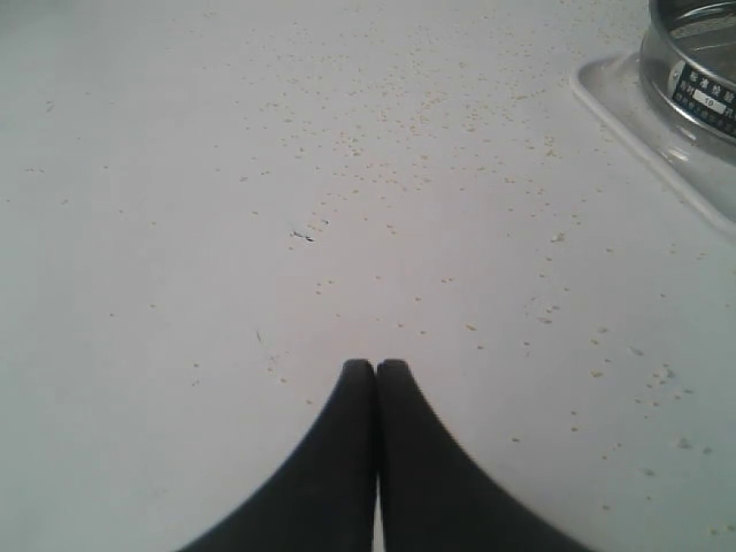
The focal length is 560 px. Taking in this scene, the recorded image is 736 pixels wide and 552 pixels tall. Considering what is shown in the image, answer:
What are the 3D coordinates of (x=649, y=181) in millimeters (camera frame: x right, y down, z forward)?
(165, -41, 334)

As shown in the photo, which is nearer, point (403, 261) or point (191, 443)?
point (191, 443)

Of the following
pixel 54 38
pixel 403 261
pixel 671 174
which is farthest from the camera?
pixel 54 38

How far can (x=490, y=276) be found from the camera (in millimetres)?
291

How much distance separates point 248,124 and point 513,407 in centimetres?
26.7

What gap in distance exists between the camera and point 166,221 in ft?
1.10

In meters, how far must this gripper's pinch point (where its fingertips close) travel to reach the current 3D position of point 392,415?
0.03

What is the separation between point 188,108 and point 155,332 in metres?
0.20

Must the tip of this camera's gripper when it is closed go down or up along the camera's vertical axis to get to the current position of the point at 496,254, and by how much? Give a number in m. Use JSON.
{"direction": "up", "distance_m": 0.030}

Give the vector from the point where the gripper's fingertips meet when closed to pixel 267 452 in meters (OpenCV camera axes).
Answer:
(-0.042, 0.050, 0.112)

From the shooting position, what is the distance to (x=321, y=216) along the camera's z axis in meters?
0.33

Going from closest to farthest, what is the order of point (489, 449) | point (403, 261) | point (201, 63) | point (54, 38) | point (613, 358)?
point (489, 449) < point (613, 358) < point (403, 261) < point (201, 63) < point (54, 38)

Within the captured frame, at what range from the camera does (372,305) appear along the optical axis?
0.28 metres

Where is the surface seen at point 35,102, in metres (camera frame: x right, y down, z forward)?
(-0.253, -0.113, 0.438)

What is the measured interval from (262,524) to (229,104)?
0.39m

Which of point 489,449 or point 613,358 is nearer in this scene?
point 489,449

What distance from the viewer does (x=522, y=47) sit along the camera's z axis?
1.478 feet

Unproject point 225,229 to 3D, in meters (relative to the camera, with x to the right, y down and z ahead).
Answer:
(-0.081, -0.012, 0.327)

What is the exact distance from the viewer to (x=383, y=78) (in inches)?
17.04

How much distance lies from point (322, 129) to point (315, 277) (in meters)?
0.14

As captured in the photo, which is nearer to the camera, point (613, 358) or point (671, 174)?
point (613, 358)

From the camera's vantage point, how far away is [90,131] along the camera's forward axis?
40.7cm

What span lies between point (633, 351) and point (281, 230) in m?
0.19

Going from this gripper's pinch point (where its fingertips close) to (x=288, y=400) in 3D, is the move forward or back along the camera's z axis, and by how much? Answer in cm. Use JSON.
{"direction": "forward", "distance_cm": 12.8}

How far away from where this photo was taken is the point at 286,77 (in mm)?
441

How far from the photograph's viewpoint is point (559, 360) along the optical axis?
0.25 m

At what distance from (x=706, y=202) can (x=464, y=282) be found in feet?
0.46
